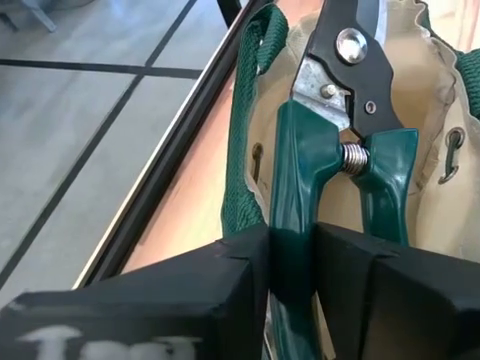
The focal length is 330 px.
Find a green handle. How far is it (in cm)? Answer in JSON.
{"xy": [390, 145], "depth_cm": 10.6}
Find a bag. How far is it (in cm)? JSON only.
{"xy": [452, 84], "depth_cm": 11.9}
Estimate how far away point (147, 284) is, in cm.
4.4
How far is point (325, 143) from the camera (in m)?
0.098
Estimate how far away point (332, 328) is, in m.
0.084
